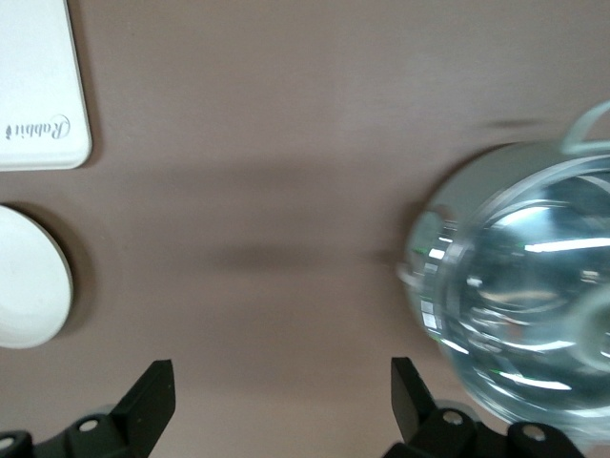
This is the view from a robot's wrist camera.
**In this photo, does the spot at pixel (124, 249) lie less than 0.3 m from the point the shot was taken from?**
No

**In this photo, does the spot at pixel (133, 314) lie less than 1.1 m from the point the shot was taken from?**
Yes

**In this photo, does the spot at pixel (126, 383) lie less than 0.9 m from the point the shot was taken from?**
Yes

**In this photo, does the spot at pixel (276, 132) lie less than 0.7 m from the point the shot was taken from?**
Yes

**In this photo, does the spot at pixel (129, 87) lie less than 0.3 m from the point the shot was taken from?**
No

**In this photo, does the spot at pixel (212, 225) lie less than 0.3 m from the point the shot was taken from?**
No

